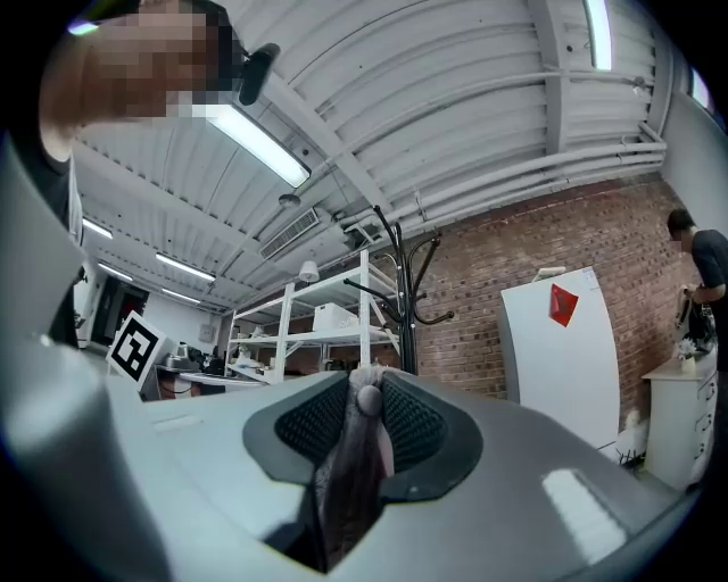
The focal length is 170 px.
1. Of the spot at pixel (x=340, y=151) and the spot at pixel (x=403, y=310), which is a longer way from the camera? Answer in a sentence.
That would be the spot at pixel (x=340, y=151).
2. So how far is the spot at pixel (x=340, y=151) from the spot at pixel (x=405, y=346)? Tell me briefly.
1.44 m or so.
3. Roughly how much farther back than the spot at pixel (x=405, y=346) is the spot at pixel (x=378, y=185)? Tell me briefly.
Approximately 1.16 m.
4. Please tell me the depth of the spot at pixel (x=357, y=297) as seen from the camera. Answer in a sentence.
That's 1.69 m.
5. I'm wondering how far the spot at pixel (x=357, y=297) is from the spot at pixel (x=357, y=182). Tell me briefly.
approx 1.08 m
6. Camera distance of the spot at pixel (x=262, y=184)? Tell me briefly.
1.50 m, roughly.
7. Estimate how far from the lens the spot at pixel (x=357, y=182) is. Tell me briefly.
About 1.40 m from the camera.
